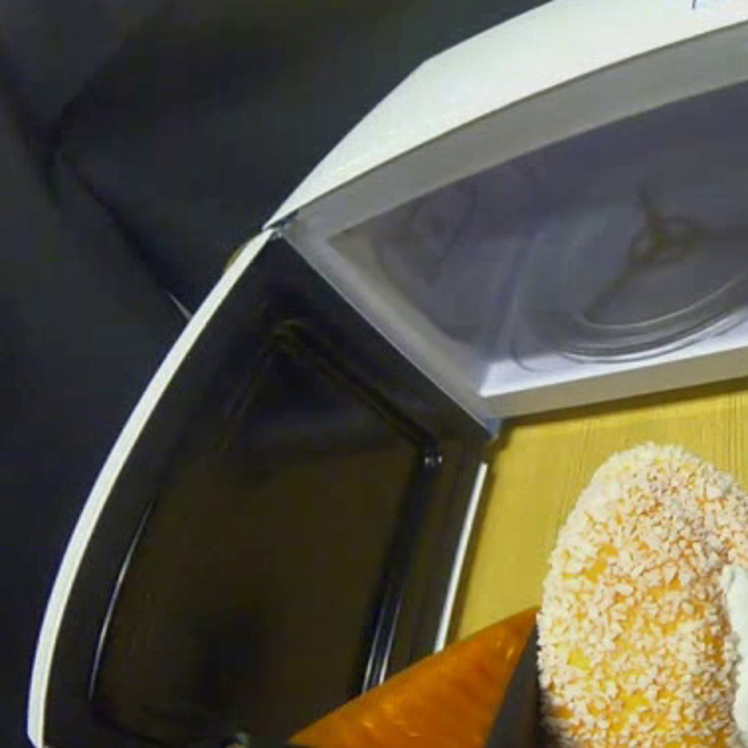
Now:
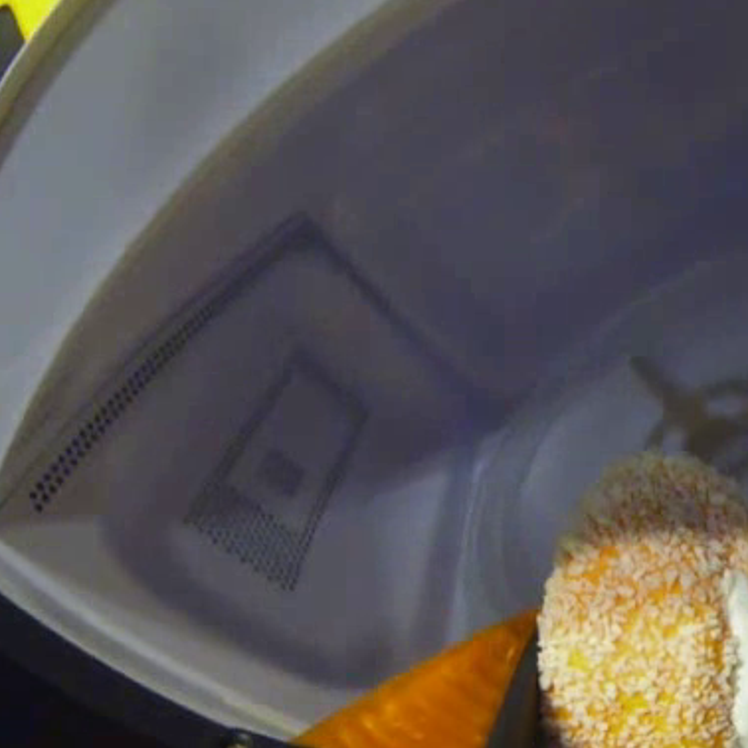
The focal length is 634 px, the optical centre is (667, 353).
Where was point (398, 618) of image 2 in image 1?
[483, 314]
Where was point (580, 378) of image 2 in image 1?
[610, 199]
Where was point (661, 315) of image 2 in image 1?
[666, 171]
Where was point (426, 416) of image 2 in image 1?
[514, 205]
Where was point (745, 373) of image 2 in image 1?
[692, 215]
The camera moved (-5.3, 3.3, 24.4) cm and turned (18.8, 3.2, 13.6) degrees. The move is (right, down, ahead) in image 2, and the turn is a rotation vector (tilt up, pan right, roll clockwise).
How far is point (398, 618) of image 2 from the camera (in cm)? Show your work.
In image 1: (483, 314)
Lens distortion: too large to triangulate
Depth ≈ 21.9 cm
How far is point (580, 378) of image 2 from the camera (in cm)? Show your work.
In image 1: (610, 199)
Lens distortion: too large to triangulate
Depth ≈ 34.6 cm
